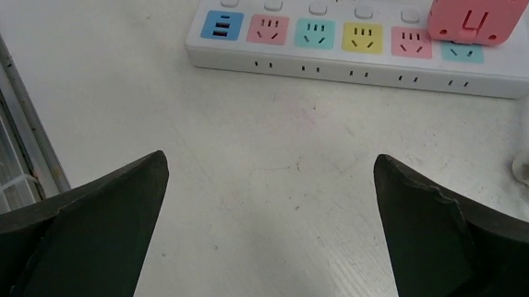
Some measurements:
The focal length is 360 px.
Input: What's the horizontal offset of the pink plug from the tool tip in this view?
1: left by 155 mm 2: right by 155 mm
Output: 2
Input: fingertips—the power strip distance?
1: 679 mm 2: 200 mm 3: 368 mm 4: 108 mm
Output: 2
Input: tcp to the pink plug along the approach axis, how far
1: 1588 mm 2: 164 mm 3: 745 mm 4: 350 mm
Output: 2
